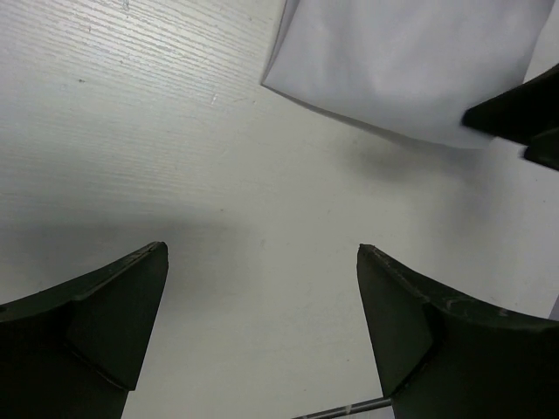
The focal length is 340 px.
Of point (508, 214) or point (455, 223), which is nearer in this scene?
point (455, 223)

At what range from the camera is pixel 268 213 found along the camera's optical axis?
0.937 ft

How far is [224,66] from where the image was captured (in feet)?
0.77

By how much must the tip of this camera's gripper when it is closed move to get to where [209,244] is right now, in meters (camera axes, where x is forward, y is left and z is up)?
(0.120, 0.045, -0.008)

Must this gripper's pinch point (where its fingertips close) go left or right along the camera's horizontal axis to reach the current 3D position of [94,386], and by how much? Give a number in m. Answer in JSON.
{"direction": "left", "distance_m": 0.043}

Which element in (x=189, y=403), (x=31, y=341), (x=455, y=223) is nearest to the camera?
(x=31, y=341)

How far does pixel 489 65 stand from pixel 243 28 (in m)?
0.20

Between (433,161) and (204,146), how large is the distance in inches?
9.77

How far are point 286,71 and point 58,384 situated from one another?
0.24 metres

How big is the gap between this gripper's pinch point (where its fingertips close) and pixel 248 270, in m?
0.15

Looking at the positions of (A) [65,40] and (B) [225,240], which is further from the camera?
(B) [225,240]

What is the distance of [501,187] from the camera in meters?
0.44

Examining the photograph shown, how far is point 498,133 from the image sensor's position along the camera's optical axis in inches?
10.83

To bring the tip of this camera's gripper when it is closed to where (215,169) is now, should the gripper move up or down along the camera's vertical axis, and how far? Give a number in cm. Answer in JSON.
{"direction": "up", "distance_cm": 4.9}

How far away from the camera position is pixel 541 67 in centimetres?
40.0

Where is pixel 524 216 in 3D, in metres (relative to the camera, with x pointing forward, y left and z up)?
(0.484, -0.359, -0.005)

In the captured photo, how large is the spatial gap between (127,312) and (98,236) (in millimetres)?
138

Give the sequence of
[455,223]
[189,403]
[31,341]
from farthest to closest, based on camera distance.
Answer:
1. [455,223]
2. [189,403]
3. [31,341]

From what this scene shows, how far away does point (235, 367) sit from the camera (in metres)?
0.32

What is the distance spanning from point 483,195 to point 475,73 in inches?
7.86

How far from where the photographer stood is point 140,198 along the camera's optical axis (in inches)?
9.25

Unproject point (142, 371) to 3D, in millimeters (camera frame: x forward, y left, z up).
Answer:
(274, 105, -128)

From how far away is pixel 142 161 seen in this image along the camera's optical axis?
228 millimetres

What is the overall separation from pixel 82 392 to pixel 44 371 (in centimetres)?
1.8

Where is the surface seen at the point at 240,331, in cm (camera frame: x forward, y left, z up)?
(30.9, 2.9, -10.7)

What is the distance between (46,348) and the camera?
0.07 metres

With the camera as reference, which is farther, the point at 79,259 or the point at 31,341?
the point at 79,259
